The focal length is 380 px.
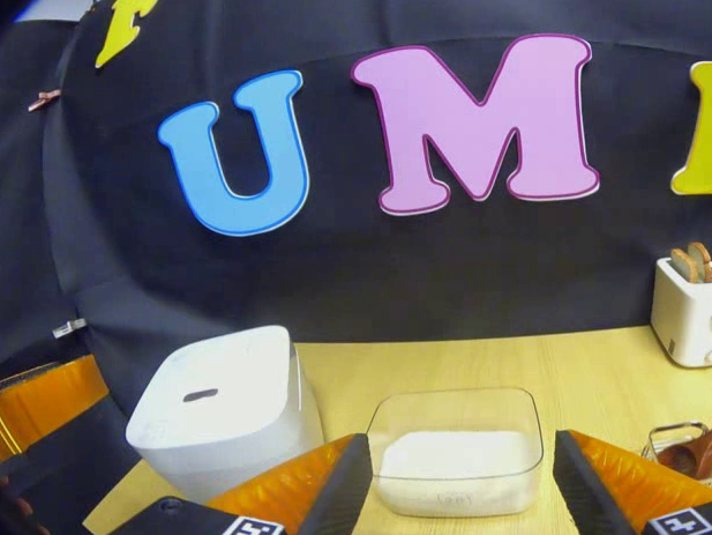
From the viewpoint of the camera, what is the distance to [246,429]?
1.070 feet

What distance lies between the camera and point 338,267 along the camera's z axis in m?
0.703

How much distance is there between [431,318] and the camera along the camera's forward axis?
73.5 cm

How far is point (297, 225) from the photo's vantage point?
0.666 meters

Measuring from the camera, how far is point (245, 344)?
52.5 cm

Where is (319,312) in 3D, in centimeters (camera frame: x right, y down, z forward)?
(-8.1, 10.7, 79.0)

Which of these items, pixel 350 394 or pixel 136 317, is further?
pixel 136 317

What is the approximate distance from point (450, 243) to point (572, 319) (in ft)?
1.058

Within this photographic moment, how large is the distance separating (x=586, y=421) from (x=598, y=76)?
592 millimetres

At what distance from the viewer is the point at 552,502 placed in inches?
12.07

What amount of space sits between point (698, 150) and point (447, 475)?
0.704 meters

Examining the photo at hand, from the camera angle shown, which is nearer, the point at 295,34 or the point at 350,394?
the point at 295,34

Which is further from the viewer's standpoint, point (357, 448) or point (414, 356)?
point (414, 356)

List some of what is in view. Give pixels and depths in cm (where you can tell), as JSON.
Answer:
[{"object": "white toaster", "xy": [698, 311], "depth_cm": 39.2}, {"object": "small glass chopstick holder", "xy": [674, 447]}, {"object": "white rice cooker", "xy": [225, 408], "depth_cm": 36.4}]

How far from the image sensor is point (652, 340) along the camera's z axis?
54.6 cm

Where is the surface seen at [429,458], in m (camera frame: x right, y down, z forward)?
(0.083, 0.281, 0.418)

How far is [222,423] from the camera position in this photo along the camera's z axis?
33.7cm

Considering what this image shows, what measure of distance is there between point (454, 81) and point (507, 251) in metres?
0.337
